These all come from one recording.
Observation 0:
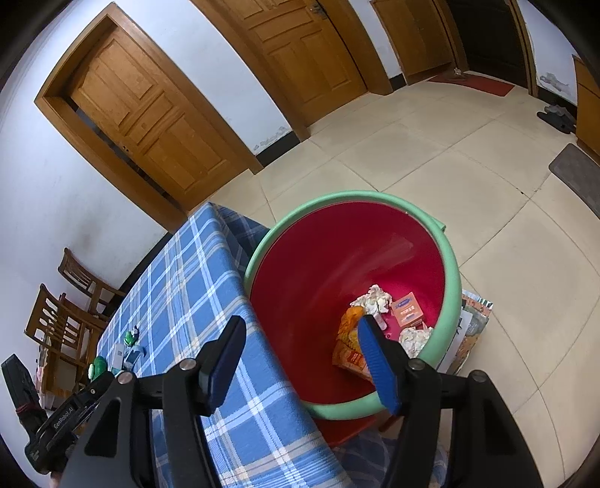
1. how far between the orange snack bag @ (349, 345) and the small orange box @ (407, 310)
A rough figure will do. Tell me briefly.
Close to 123 mm.
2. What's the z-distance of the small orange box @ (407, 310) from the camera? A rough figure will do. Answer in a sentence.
It's about 347 mm away.
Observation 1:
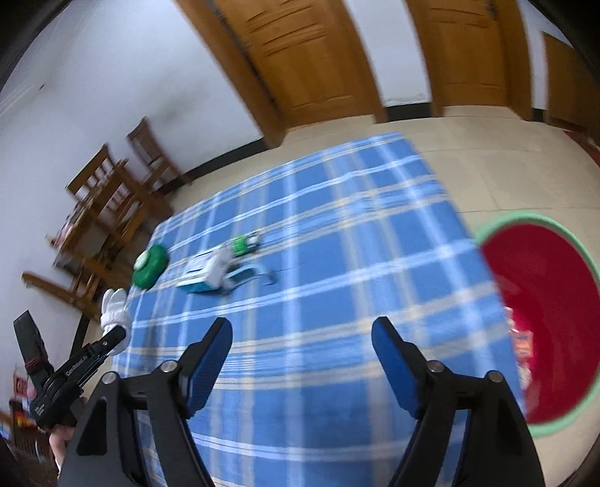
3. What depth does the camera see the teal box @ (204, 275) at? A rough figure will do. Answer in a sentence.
I'd say 232 mm.
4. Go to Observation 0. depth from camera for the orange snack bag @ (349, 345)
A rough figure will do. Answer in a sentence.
It's 391 mm away.
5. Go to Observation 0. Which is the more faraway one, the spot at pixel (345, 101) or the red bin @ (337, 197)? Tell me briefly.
Farther: the spot at pixel (345, 101)
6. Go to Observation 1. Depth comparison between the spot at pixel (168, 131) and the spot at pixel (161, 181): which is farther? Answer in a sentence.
The spot at pixel (161, 181) is more distant.
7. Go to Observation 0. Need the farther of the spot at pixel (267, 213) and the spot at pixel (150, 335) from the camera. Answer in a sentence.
The spot at pixel (267, 213) is more distant.
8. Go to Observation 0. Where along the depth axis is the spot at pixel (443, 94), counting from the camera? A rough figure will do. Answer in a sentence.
Its depth is about 1158 mm.
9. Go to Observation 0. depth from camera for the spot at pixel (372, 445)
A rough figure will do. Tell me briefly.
Looks like 216 mm.
